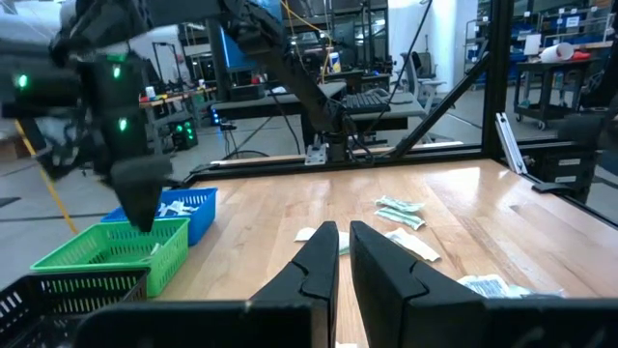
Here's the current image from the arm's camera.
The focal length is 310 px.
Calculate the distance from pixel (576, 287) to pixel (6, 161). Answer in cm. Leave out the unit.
654.0
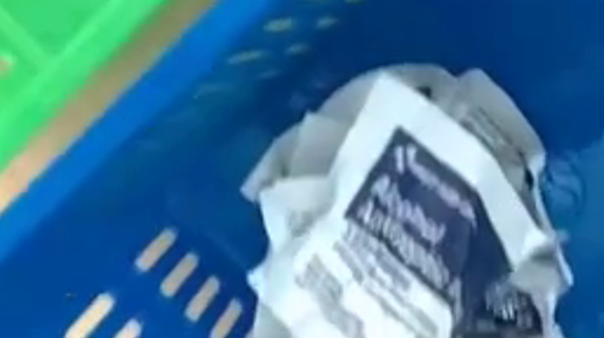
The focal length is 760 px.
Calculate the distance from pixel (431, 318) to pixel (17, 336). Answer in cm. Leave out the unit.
6.6
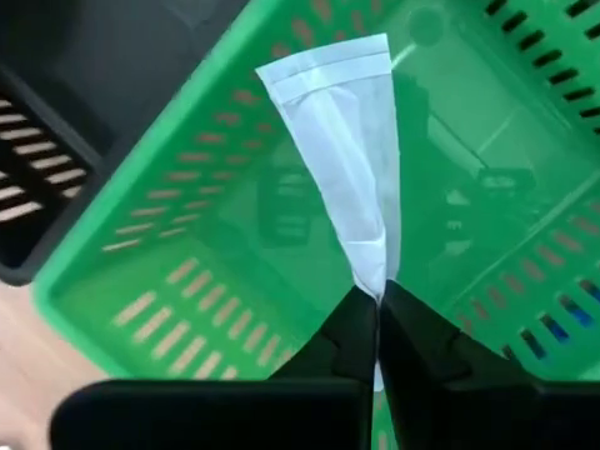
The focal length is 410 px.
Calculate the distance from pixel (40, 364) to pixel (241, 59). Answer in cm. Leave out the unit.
17.1
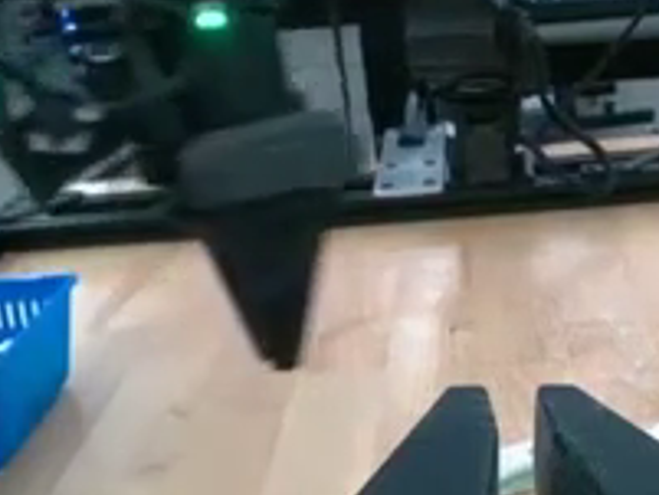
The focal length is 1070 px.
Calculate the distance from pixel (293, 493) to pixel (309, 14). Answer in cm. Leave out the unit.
80.1
